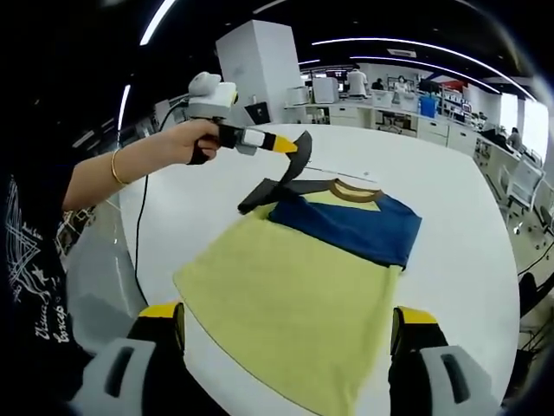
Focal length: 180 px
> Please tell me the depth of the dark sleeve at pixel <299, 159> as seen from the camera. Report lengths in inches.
Estimated at 11.4 in.
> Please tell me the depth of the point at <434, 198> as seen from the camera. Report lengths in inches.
Estimated at 13.9 in.
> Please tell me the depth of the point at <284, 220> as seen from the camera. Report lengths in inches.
Estimated at 14.8 in.
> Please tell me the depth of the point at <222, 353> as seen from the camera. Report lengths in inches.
Estimated at 7.7 in.
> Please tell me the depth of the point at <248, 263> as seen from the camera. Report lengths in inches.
Estimated at 12.3 in.
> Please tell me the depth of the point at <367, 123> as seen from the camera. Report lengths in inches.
Estimated at 88.6 in.
